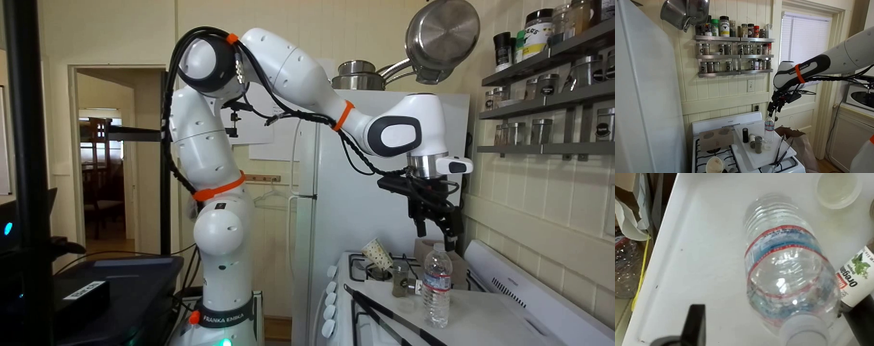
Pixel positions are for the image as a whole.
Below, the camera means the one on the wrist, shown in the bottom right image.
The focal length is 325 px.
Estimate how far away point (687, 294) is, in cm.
40.3
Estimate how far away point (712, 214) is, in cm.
34.8
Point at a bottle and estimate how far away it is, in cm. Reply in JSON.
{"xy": [785, 267], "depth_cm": 20.8}
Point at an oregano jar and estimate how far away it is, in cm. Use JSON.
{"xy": [862, 274], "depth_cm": 34.1}
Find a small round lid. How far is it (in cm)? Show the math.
Location: (837, 186)
Edges: (815, 197), (857, 176)
Size in the image = √((857 - 815)² + (197 - 176)²) = 47 px
Actual size ≈ 4.5 cm
Depth = focal length · actual size / size in the image = 325 · 4.5 / 47 = 31.1 cm
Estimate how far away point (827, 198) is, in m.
0.33
